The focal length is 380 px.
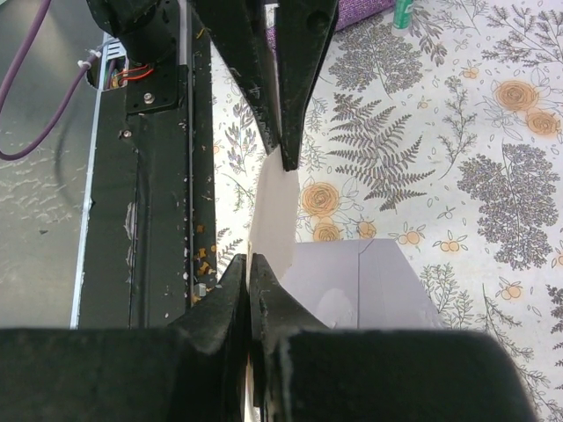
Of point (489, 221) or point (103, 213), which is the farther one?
point (103, 213)

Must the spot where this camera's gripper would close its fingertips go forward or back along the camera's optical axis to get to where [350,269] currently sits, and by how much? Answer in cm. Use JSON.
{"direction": "forward", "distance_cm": 22.4}

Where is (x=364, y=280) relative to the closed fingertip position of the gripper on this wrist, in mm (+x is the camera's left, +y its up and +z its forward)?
(-91, -46, 218)

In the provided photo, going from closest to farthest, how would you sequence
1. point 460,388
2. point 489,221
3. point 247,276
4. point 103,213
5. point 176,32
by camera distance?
point 460,388 → point 247,276 → point 489,221 → point 103,213 → point 176,32

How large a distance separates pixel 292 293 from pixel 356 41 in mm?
321

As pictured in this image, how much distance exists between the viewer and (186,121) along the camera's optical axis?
46.6cm

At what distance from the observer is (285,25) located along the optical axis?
0.133 metres

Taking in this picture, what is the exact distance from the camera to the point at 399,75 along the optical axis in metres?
0.453

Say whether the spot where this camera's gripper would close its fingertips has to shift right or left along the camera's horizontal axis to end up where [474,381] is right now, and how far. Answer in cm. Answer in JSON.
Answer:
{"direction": "right", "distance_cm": 2.8}

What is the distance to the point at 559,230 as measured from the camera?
0.365 metres

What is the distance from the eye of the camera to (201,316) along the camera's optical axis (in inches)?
3.29

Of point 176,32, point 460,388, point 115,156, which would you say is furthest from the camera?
point 176,32

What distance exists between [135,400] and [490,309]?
0.378 metres

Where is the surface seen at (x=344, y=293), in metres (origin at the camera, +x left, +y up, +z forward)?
(-0.059, -0.078, 0.364)

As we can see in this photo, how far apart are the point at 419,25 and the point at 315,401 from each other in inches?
21.09

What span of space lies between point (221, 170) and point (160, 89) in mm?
149

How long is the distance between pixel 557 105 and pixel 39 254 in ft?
1.921

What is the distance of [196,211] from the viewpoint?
0.427 meters

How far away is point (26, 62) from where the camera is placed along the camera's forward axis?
547mm

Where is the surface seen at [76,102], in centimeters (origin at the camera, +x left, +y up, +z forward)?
(28.1, 15.0, 50.2)

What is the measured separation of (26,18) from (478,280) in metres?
0.741

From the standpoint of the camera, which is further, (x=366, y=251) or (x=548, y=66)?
(x=548, y=66)

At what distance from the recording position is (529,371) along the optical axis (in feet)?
1.062

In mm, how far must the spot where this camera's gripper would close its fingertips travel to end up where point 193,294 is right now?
265

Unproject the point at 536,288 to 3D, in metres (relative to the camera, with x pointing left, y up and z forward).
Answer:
(-0.222, -0.068, 0.348)

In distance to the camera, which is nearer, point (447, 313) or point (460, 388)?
point (460, 388)

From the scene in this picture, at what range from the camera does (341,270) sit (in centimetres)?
37.3
